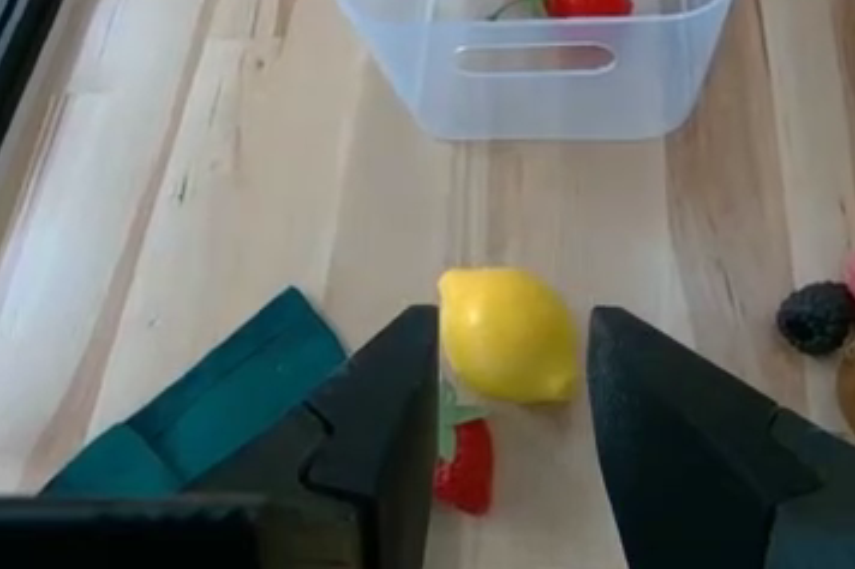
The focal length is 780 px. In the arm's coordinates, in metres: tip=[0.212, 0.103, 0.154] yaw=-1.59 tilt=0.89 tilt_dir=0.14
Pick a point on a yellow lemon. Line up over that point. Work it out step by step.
Yellow lemon: at (507, 332)
Going straight down, the gripper lands at: (594, 527)
Error right in the picture ≈ -0.022 m
Error up in the picture ≈ 0.057 m
Picture right, in the arm's axes = (cos(yaw), sin(yaw)) = (cos(-1.59), sin(-1.59)) = (-0.019, -1.000)
Picture up, in the arm's axes = (-sin(yaw), cos(yaw)) = (1.000, -0.019)
Move = error right × picture right + error up × picture up = -0.022 × (-0.019, -1.000) + 0.057 × (1.000, -0.019) = (0.057, 0.021) m
New position = tip + move = (0.212, 0.103) + (0.057, 0.021) = (0.269, 0.124) m
Length of the move = √(0.057² + 0.021²) = 0.061 m
Lined up before moving (within 0.02 m)? 0.061 ≥ 0.02, so no
